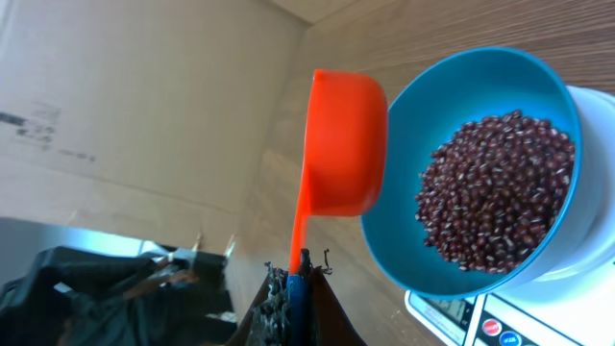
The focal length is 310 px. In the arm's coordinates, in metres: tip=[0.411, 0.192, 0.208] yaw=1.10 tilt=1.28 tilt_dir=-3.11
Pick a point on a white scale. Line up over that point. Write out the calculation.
White scale: at (553, 311)
Going straight down, the gripper lands at: (593, 330)
Offset right in the image ≈ -0.016 m
Offset up in the image ≈ 0.011 m
Image right, in the arm's axes = (cos(yaw), sin(yaw)) = (cos(1.10), sin(1.10)) = (0.454, 0.891)
Image up, in the arm's axes = (-sin(yaw), cos(yaw)) = (-0.891, 0.454)
Move = offset right × image right + offset up × image up = -0.016 × (0.454, 0.891) + 0.011 × (-0.891, 0.454) = (-0.017, -0.009) m
Goal = tip + move = (0.411, 0.192) + (-0.017, -0.009) = (0.394, 0.183) m
Length of the move = √((-0.017)² + (-0.009)²) = 0.019 m
Lined up before moving (within 0.02 m)? 0.019 < 0.02, so yes
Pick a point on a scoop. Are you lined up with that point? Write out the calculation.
Scoop: at (344, 152)
Going straight down, the gripper lands at: (593, 330)
Offset right in the image ≈ 0.016 m (measured in the arm's xy plane; from this camera angle, the point appears left of the landing spot)
Offset up in the image ≈ 0.043 m
Image right, in the arm's axes = (cos(yaw), sin(yaw)) = (cos(1.10), sin(1.10)) = (0.454, 0.891)
Image up, in the arm's axes = (-sin(yaw), cos(yaw)) = (-0.891, 0.454)
Move = offset right × image right + offset up × image up = 0.016 × (0.454, 0.891) + 0.043 × (-0.891, 0.454) = (-0.031, 0.034) m
Goal = tip + move = (0.411, 0.192) + (-0.031, 0.034) = (0.380, 0.226) m
Length of the move = √((-0.031)² + 0.034²) = 0.046 m
Lined up (within 0.02 m)? 0.046 ≥ 0.02, so no
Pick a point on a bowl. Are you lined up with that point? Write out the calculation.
Bowl: at (492, 81)
Going straight down, the gripper lands at: (593, 330)
Offset right in the image ≈ 0.024 m (measured in the arm's xy plane; from this camera angle, the point appears left of the landing spot)
Offset up in the image ≈ 0.158 m
Image right, in the arm's axes = (cos(yaw), sin(yaw)) = (cos(1.10), sin(1.10)) = (0.454, 0.891)
Image up, in the arm's axes = (-sin(yaw), cos(yaw)) = (-0.891, 0.454)
Move = offset right × image right + offset up × image up = 0.024 × (0.454, 0.891) + 0.158 × (-0.891, 0.454) = (-0.130, 0.093) m
Goal = tip + move = (0.411, 0.192) + (-0.130, 0.093) = (0.281, 0.285) m
Length of the move = √((-0.130)² + 0.093²) = 0.160 m
Lined up (within 0.02 m)? 0.160 ≥ 0.02, so no
